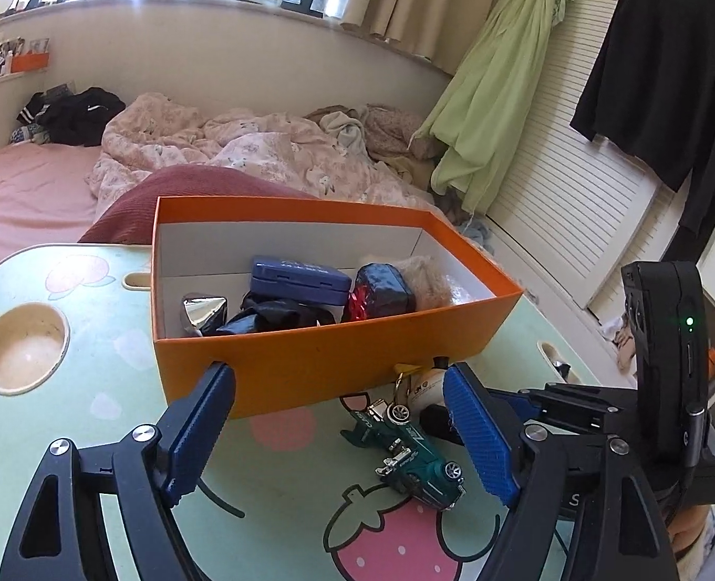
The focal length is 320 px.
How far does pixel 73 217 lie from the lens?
0.505 metres

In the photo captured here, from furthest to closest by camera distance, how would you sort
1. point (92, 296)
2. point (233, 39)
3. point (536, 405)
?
point (233, 39), point (92, 296), point (536, 405)

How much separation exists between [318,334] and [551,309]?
103.8 centimetres

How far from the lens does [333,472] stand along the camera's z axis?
0.496 feet

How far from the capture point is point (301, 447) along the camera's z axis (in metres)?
0.157

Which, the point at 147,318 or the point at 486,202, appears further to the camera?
the point at 486,202

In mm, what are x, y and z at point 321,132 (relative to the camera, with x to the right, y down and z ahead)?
(-128, -595, 1125)

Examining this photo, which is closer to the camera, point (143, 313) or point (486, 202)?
point (143, 313)

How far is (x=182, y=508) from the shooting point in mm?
106

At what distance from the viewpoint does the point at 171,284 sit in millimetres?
216

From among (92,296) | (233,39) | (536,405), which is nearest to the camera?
(536,405)

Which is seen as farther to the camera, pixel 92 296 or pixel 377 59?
pixel 377 59

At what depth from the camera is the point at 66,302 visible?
164 mm

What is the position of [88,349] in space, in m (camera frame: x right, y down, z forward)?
(-0.163, 0.036, 0.148)

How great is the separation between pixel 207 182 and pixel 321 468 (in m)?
0.279

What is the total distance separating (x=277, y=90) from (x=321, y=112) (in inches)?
8.48

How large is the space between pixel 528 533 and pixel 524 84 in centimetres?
121.2

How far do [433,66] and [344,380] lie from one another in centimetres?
157.9

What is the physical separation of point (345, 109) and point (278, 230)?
1.240 m

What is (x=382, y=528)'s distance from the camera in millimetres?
132

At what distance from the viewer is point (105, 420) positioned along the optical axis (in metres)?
0.121

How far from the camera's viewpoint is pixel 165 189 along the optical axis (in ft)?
0.869

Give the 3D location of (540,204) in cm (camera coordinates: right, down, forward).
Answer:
(62.9, -29.0, 96.7)
